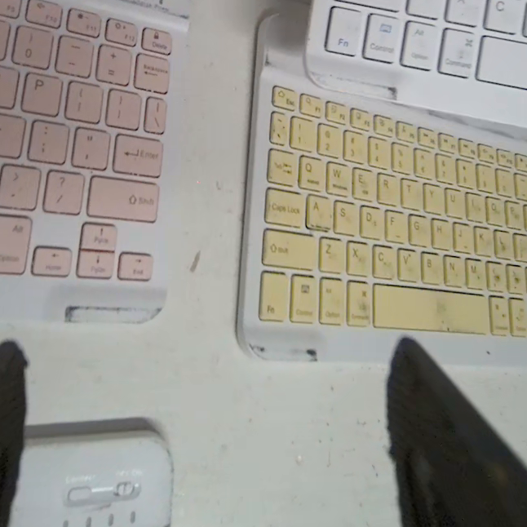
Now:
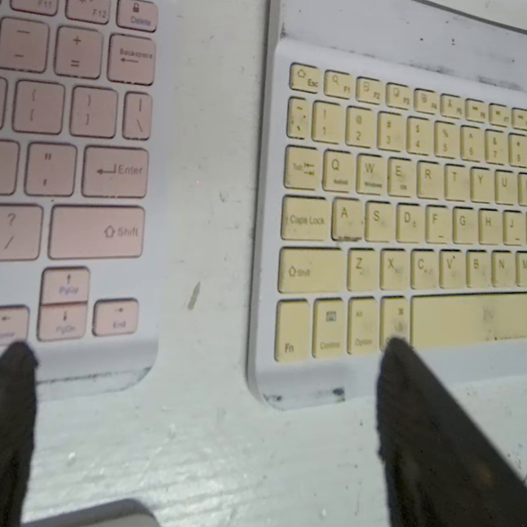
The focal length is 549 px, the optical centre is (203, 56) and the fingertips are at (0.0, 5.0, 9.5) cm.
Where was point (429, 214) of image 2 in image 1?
[388, 217]
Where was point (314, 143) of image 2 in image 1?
[291, 149]
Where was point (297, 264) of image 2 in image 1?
[277, 243]
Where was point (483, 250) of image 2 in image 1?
[435, 253]
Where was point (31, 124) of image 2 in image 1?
[78, 114]
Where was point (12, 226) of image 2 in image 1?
[62, 187]
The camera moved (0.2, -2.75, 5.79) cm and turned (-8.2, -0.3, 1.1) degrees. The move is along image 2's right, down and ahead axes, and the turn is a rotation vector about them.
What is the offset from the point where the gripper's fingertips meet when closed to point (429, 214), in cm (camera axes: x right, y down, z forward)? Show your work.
Match in image 1: (388, 217)
Lens distortion: small
Corrected for the turn = (388, 217) rotated by (8.2, 0.3, -1.1) degrees = (388, 131)
Disparity in y = 131 - 214 = -83 px
Pixels from centre = 131 - 56 = 75 px
Depth = (focal length × move down - pixels from centre × move ahead) / disparity = (549 × (-2.75) - 75 × 5.79) / (-83) = (-1509.75 - 434.25) / (-83) = -1944 / (-83) = 23.4 cm
Right of the camera ≈ 9.7 cm
Down from the camera ≈ 6.3 cm
From the fingertips = (right, down, depth) - fingertips = (9.7, 6.3, 23.4) - (0.0, 5.0, 9.5) = (9.7, 1.3, 13.9) cm
Would the fingertips close on that exact spot? no
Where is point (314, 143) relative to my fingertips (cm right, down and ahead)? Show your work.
Match in image 1: (291, 149)
Lens distortion: small
Corrected for the turn = (291, 149) rotated by (8.2, 0.3, -1.1) degrees = (294, 68)
Disparity in y = 68 - 143 = -75 px
Pixels from centre = 68 - 56 = 12 px
Depth = (focal length × move down - pixels from centre × move ahead) / disparity = (549 × (-2.75) - 12 × 5.79) / (-75) = (-1509.75 - 69.48) / (-75) = -1579.23 / (-75) = 21.1 cm
Right of the camera = (x - centre x) × depth / focal length = (314 - 203) × 21.1 / 549 = 4.3 cm
Down from the camera = (y - centre y) × depth / focal length = (143 - 56) × 21.1 / 549 = 3.3 cm
From the fingertips = (right, down, depth) - fingertips = (4.3, 3.3, 21.1) - (0.0, 5.0, 9.5) = (4.3, -1.7, 11.6) cm
Would the fingertips close on that exact spot? no
